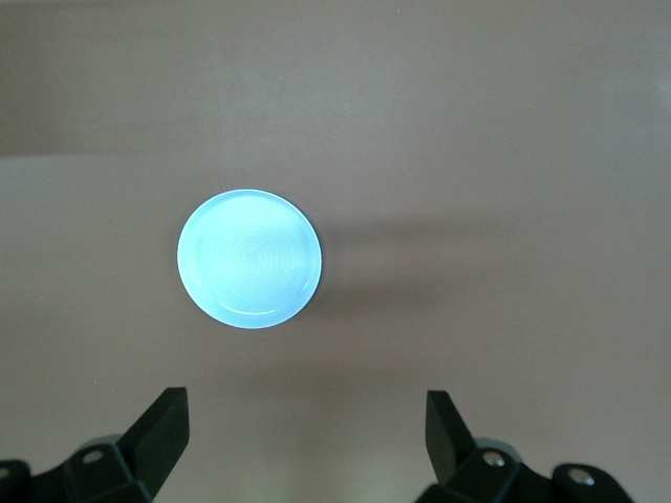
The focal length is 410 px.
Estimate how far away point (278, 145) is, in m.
0.509
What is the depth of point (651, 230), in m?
0.536
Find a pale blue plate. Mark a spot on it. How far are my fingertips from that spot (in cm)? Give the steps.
Where the fingertips would meet: pixel (311, 400), depth: about 16.4 cm
Pale blue plate: pixel (247, 248), depth: about 53.5 cm
Forward = object depth - fingertip depth = 53.5 - 16.4 = 37.1 cm
Right of the fingertips: about -10.8 cm
Down from the fingertips: about -6.5 cm
Total distance = sqrt(forward^2 + right^2 + down^2) = sqrt(37.1^2 + (-10.8)^2 + (-6.5)^2) = 39.2 cm
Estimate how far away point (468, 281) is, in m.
0.549
